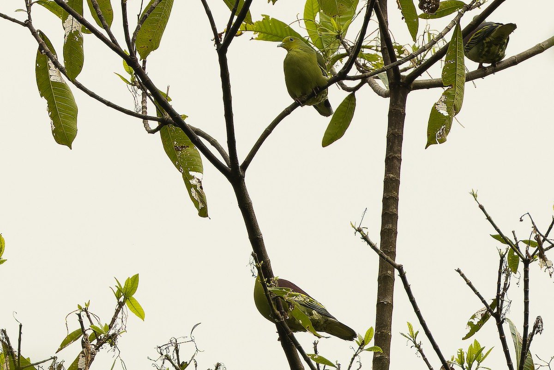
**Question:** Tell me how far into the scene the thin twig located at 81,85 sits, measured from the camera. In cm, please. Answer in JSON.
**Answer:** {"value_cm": 164.8}

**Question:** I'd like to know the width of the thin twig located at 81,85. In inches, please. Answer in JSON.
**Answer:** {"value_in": 0.5}

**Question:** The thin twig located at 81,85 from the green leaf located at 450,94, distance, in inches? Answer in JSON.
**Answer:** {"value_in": 30.0}

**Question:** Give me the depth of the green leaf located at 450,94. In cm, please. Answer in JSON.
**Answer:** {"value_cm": 159.9}

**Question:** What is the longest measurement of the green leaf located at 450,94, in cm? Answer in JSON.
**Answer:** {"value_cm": 24.5}

